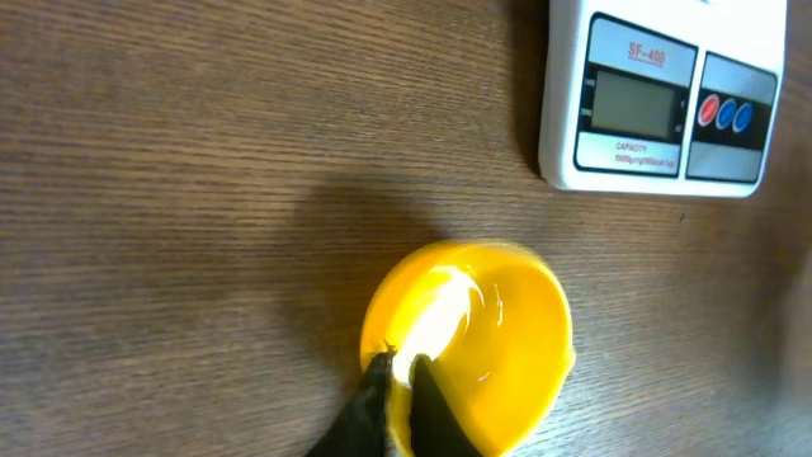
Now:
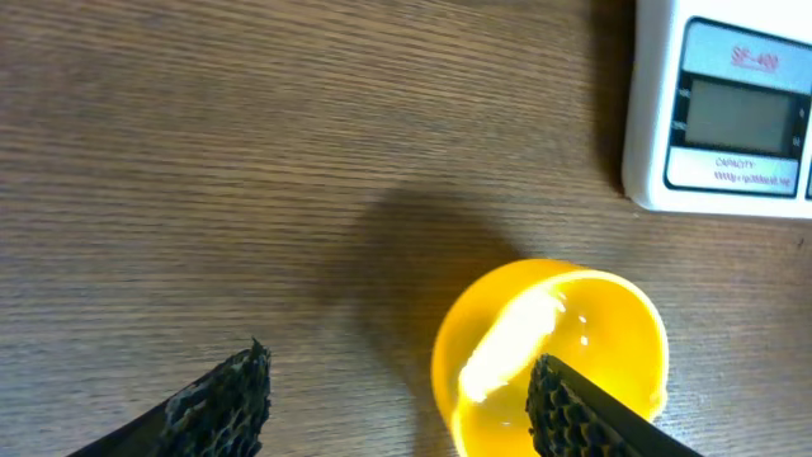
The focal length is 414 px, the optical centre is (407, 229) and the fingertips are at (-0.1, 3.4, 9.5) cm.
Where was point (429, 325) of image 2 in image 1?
[360, 305]
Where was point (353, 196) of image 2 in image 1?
[280, 179]
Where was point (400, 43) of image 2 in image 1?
[324, 23]
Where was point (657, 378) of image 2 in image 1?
[563, 346]
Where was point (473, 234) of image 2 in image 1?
[402, 215]
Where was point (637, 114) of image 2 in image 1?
[551, 101]
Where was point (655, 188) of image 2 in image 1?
[566, 169]
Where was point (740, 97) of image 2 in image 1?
[635, 87]
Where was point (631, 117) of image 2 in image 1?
[545, 103]
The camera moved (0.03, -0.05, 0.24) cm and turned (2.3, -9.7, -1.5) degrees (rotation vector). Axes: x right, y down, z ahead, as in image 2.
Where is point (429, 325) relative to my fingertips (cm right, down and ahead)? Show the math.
Match in image 1: (360, 305)
Lens distortion: small
Without the rotation = (360, 305) rotated by (-2.3, 9.7, 1.5) degrees = (428, 322)
Parallax in y = 322 - 325 = -3 px, too small to triangulate
Depth by eye ≈ 12.8 cm
Right of the camera = (x - centre x) * depth / focal length = (429 - 407) * 12.8 / 414 = 0.7 cm
Down from the camera = (y - centre y) * depth / focal length = (325 - 229) * 12.8 / 414 = 3.0 cm
From the fingertips = (right, down, depth) - fingertips = (0.7, 3.0, 12.8) - (-0.1, 3.4, 9.5) = (0.8, -0.4, 3.3) cm
Between the fingers? no
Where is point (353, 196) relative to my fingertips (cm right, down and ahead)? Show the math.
Match in image 1: (280, 179)
Lens distortion: small
Without the rotation = (280, 179) rotated by (-2.3, 9.7, 1.5) degrees = (355, 195)
Parallax in x = 355 - 353 = 2 px, too small to triangulate
Depth by eye ≈ 12.1 cm
Right of the camera = (x - centre x) * depth / focal length = (353 - 407) * 12.1 / 414 = -1.6 cm
Down from the camera = (y - centre y) * depth / focal length = (196 - 229) * 12.1 / 414 = -1.0 cm
From the fingertips = (right, down, depth) - fingertips = (-1.6, -1.0, 12.1) - (-0.1, 3.4, 9.5) = (-1.5, -4.4, 2.6) cm
Between the fingers? no
